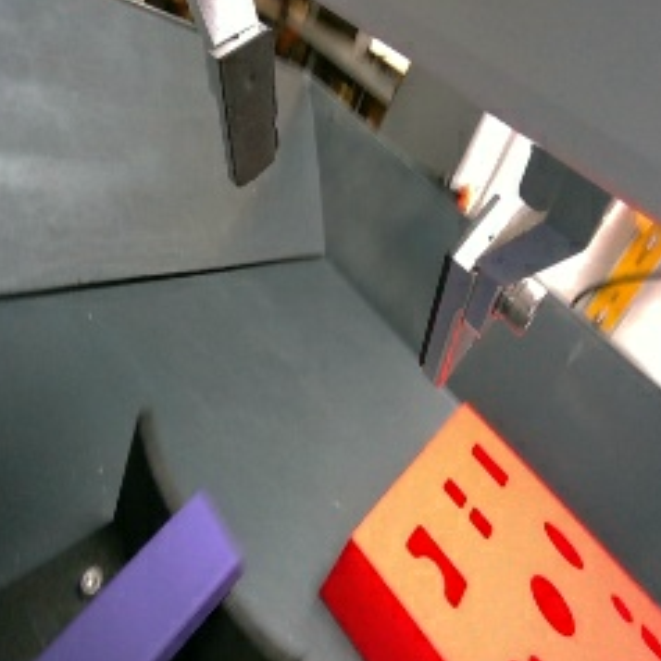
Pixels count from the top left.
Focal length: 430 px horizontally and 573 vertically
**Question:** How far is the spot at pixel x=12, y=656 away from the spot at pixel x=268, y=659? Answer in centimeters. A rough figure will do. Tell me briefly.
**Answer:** Roughly 12 cm.

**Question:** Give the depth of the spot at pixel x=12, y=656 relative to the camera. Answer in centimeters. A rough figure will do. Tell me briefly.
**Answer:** Somewhere near 19 cm.

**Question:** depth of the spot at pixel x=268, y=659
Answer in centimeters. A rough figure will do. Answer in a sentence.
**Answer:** The spot at pixel x=268, y=659 sits about 18 cm away.

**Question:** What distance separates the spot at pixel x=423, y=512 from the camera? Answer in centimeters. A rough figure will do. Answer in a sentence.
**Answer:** It's 31 cm away.

